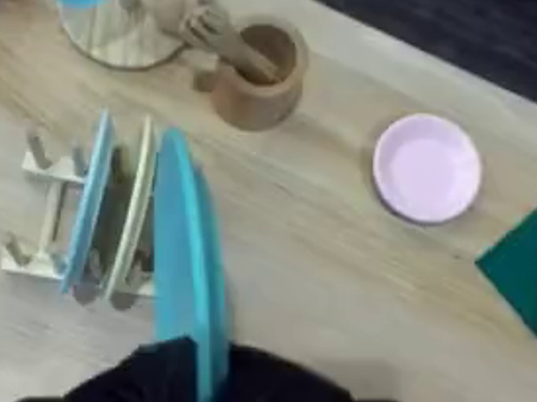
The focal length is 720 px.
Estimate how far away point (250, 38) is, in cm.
47.6
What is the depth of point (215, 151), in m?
0.509
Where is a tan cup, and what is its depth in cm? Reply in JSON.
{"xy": [256, 79], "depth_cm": 47.9}
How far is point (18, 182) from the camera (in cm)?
49.2
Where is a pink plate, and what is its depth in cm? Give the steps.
Location: (428, 168)
Opposite edges: (426, 114), (426, 223)
Size in the image = 223 - 114 = 109 px
Real size: about 8.0 cm
Depth = focal length * real size / size in the image = 720 * 8.0 / 109 = 52.8 cm
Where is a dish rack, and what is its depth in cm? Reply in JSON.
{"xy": [40, 258], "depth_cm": 47.1}
